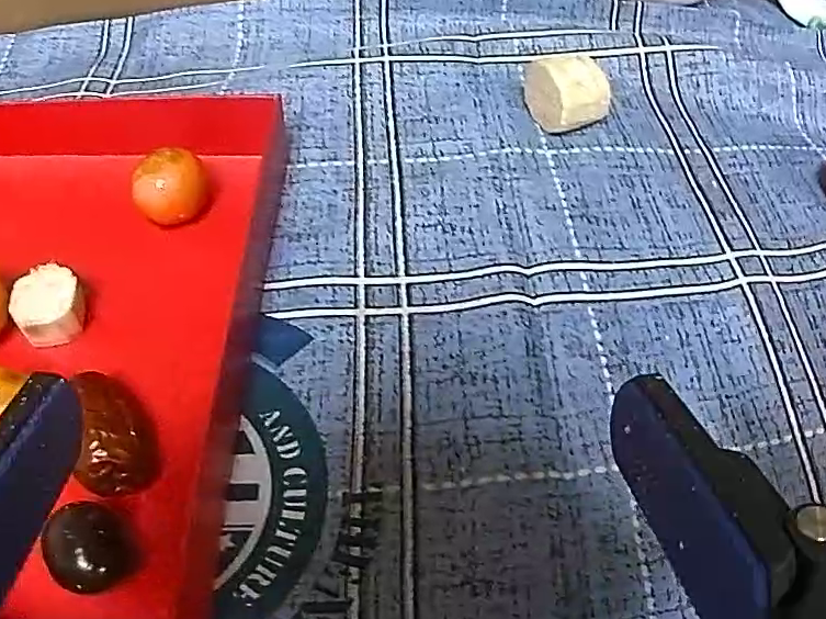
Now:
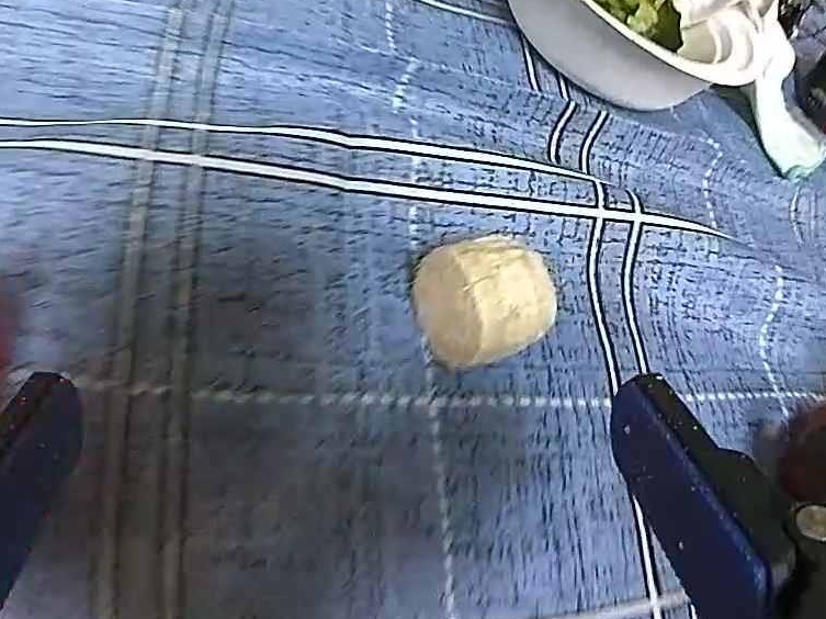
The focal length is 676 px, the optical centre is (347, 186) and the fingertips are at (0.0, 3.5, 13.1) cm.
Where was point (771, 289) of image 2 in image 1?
[786, 77]
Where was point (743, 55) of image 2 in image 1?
out of view
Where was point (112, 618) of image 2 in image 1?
[365, 263]
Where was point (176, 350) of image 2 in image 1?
[389, 144]
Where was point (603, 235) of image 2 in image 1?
[648, 63]
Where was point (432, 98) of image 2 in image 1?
[524, 16]
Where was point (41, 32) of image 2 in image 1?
[277, 21]
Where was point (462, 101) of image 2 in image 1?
[544, 14]
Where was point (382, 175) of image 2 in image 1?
[497, 51]
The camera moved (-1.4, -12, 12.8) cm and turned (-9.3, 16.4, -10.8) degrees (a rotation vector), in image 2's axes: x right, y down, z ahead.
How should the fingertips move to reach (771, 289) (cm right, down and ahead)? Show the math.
Match in image 1: (786, 77)
Lens distortion: too large to triangulate
Depth ≈ 23.4 cm
Right of the camera ≈ 17.3 cm
Down from the camera ≈ 4.2 cm
Offset = (right, down, depth) - fingertips = (17.3, 4.2, 23.4) - (0.0, 3.5, 13.1) = (17.3, 0.7, 10.3) cm
If I closed now, would that point be between the fingertips? no
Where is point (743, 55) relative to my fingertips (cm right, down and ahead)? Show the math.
Match in image 1: out of view, so can't triangulate
Depth ≈ 28.7 cm
Right of the camera ≈ 19.5 cm
Down from the camera ≈ -6.5 cm
Offset = (right, down, depth) - fingertips = (19.5, -6.5, 28.7) - (0.0, 3.5, 13.1) = (19.5, -10.0, 15.6) cm
If I closed now, would that point be between the fingertips? no
